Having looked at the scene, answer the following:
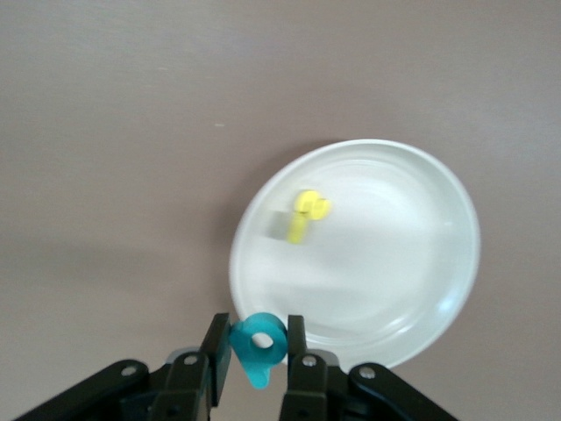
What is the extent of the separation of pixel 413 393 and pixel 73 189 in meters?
0.252

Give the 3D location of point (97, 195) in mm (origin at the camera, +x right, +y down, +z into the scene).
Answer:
(-137, -12, 250)

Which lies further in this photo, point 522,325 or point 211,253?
point 522,325

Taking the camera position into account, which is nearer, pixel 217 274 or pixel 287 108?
pixel 287 108

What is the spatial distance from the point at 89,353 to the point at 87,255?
0.286 ft

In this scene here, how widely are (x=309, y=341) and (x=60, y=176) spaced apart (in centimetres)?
23.6

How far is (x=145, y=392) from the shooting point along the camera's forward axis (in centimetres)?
10.7

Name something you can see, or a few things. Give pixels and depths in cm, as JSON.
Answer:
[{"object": "beige plate", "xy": [422, 288], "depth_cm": 30.0}]

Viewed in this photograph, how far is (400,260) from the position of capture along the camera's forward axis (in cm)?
29.3

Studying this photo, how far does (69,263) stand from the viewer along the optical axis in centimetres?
25.9

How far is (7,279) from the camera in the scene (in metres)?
0.255

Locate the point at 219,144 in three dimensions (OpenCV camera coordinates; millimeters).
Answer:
(-47, -50, 253)

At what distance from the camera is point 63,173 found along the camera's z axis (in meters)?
0.243

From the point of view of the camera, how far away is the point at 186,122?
0.806ft

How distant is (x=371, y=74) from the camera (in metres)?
0.256

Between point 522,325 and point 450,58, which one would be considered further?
point 522,325

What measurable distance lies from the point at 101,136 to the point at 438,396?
38.9cm

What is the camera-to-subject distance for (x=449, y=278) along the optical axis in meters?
0.292
